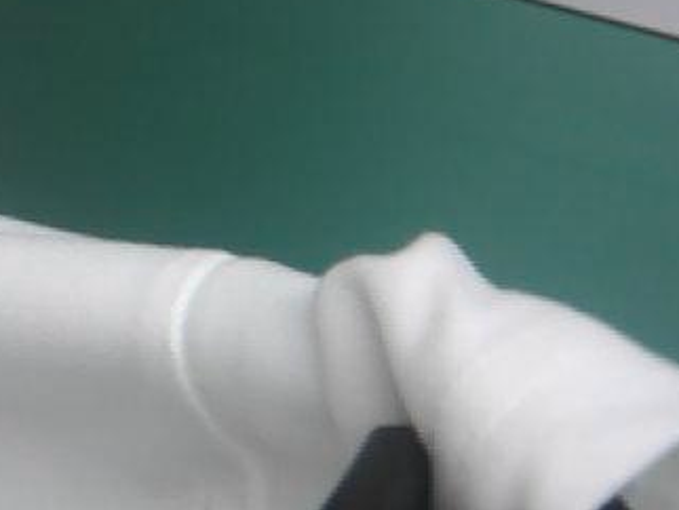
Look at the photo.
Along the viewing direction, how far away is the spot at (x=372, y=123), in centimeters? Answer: 31.0 cm
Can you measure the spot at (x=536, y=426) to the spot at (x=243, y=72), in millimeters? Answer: 233 mm
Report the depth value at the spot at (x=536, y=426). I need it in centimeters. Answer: 10.4 cm
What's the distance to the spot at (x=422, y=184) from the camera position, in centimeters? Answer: 29.9 cm
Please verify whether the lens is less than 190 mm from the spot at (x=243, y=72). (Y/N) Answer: N
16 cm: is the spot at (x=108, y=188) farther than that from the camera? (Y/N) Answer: Y
